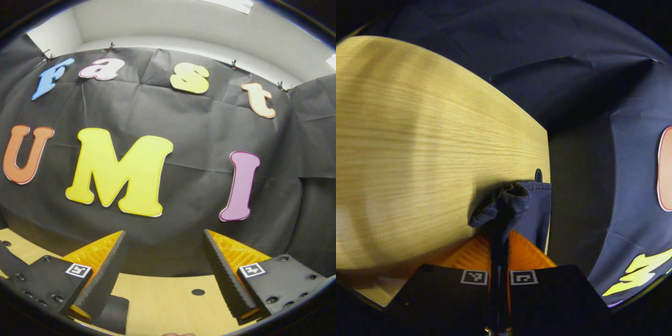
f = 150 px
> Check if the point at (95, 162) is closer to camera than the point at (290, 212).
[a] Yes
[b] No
[a] Yes
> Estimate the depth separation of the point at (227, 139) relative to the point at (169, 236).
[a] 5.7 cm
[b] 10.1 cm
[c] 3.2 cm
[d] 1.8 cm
[b] 10.1 cm
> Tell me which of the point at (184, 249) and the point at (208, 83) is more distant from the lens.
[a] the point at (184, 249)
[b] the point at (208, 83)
[b] the point at (208, 83)
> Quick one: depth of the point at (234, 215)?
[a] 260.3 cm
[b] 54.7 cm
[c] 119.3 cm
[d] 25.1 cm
[b] 54.7 cm
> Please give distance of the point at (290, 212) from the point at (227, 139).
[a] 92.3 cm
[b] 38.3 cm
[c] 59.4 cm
[c] 59.4 cm
